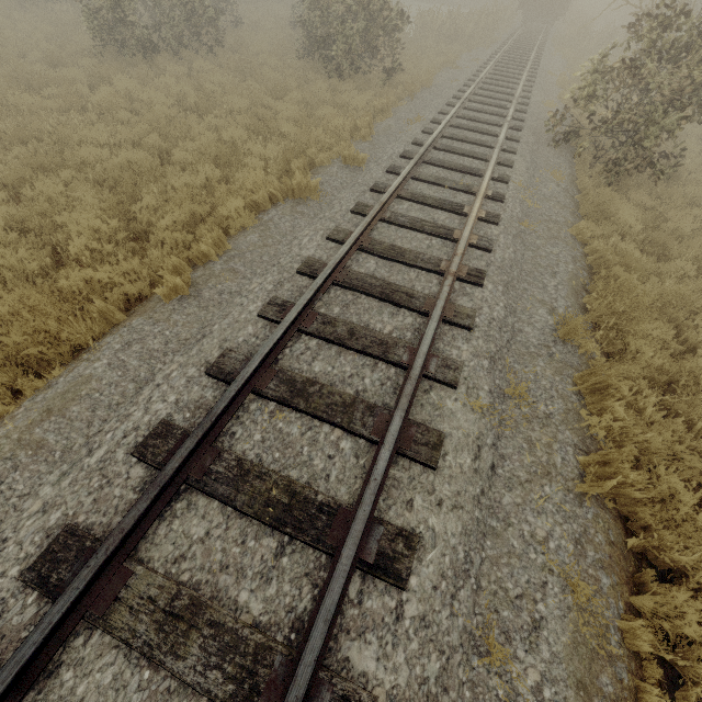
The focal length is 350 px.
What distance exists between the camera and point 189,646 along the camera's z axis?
2.25 m

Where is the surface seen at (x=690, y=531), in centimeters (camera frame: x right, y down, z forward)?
(322, 171, 332)

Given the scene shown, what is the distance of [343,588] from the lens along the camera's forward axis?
250 cm

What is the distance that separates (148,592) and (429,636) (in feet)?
6.44

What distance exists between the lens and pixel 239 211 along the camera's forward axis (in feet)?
19.6

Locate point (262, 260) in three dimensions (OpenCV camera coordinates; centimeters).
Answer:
(-134, -137, 532)

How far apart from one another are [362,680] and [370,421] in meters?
1.85

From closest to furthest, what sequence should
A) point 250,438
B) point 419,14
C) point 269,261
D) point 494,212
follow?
1. point 250,438
2. point 269,261
3. point 494,212
4. point 419,14

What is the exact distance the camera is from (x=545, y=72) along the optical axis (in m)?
16.8

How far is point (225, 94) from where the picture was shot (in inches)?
427

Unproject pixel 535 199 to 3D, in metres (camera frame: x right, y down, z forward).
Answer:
(4.00, -3.29, 7.60)

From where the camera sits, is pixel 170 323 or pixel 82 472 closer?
pixel 82 472

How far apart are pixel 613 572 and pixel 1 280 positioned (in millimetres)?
8063

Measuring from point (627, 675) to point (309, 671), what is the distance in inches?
99.6

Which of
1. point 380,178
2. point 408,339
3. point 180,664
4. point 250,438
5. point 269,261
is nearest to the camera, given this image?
point 180,664

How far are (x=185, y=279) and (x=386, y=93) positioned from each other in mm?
11329

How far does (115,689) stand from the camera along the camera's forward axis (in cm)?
214

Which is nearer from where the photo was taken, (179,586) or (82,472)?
(179,586)

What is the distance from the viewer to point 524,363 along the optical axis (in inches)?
173

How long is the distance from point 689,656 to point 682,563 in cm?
70

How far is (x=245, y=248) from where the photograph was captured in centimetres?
548

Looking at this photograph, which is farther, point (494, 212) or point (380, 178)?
point (380, 178)

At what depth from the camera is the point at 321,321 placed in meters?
4.27
